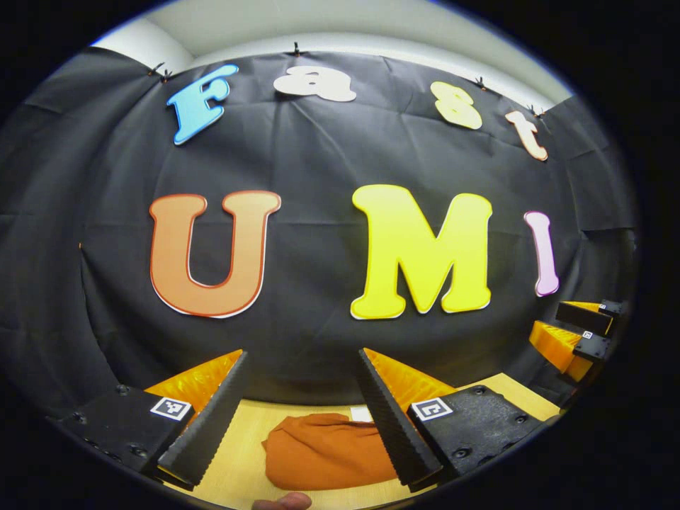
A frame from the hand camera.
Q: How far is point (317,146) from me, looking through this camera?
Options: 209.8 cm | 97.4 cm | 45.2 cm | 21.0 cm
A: 45.2 cm
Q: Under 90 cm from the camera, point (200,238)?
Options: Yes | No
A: Yes
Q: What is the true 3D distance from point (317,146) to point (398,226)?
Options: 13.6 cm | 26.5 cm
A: 26.5 cm
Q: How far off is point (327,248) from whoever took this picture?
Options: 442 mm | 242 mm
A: 442 mm
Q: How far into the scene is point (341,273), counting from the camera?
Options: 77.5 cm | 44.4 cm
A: 44.4 cm
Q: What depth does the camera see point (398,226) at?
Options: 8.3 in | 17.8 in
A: 17.8 in
